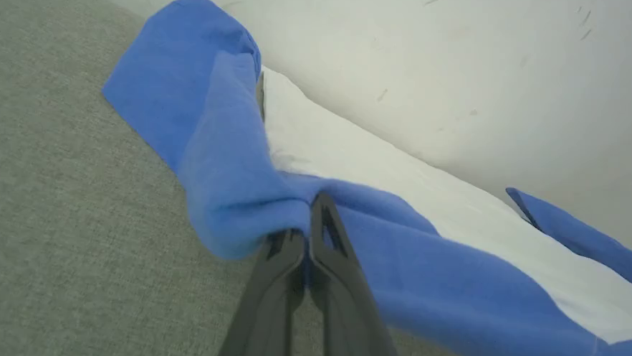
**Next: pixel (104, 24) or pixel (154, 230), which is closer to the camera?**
Pixel (154, 230).

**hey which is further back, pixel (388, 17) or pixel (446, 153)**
Pixel (446, 153).

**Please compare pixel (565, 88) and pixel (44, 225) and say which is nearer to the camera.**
Pixel (44, 225).

